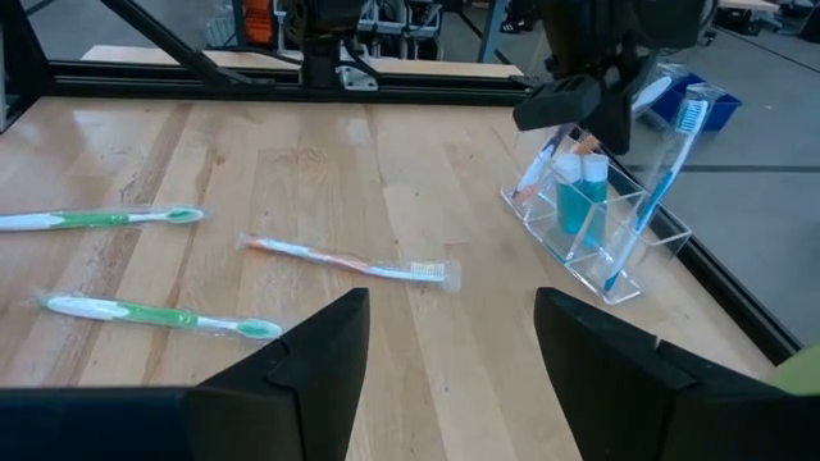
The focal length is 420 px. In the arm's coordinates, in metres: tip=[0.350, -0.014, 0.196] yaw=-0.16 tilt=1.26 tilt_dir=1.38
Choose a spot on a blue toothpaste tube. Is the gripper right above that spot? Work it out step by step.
Blue toothpaste tube: pixel (588, 190)
Going straight down, the gripper lands: below the picture
Error right in the picture ≈ 0.165 m
Error up in the picture ≈ 0.256 m
Picture right, in the arm's axes = (cos(yaw), sin(yaw)) = (cos(-0.16), sin(-0.16)) = (0.987, -0.159)
Picture up, in the arm's axes = (-sin(yaw), cos(yaw)) = (0.159, 0.987)
Move = error right × picture right + error up × picture up = 0.165 × (0.987, -0.159) + 0.256 × (0.159, 0.987) = (0.204, 0.226) m
New position = tip + move = (0.350, -0.014) + (0.204, 0.226) = (0.554, 0.212) m
Length of the move = √(0.204² + 0.226²) = 0.304 m
Lined up (within 0.02 m)? 0.304 ≥ 0.02, so no
